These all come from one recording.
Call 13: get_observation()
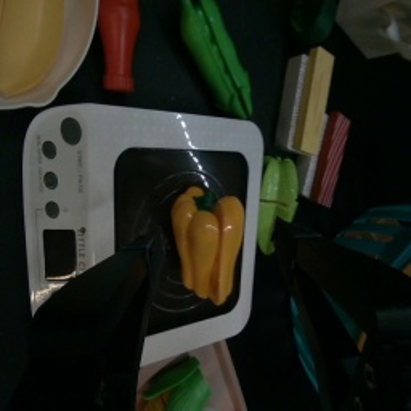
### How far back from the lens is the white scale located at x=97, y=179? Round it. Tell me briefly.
Depth: 16 centimeters.

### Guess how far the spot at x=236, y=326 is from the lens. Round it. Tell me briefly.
Somewhere near 24 centimeters.

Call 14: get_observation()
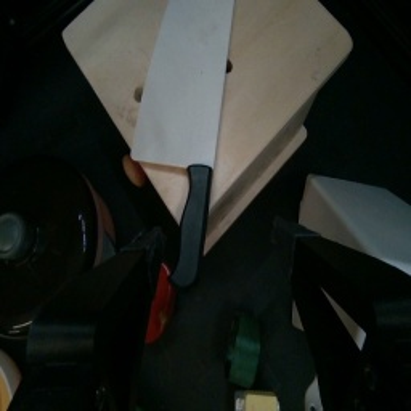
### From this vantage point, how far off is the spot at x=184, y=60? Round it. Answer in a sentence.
I'd estimate 16 centimeters.

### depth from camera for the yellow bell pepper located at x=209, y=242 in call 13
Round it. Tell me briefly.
Maybe 17 centimeters.

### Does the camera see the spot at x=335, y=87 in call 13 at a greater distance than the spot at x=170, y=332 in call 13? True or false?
True.

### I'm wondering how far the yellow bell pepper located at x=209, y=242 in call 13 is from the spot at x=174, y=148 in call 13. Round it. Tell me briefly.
roughly 6 centimeters

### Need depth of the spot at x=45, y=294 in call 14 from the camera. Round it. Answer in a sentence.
The camera is 18 centimeters from the spot at x=45, y=294 in call 14.

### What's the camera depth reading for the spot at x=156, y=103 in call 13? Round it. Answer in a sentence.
The camera is 20 centimeters from the spot at x=156, y=103 in call 13.

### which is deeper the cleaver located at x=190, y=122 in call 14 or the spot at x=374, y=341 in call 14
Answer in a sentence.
The cleaver located at x=190, y=122 in call 14 is further away.

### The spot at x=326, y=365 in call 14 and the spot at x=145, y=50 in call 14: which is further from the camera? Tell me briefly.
The spot at x=145, y=50 in call 14, by depth.

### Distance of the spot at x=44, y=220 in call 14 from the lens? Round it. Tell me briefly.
Roughly 19 centimeters from the viewpoint.

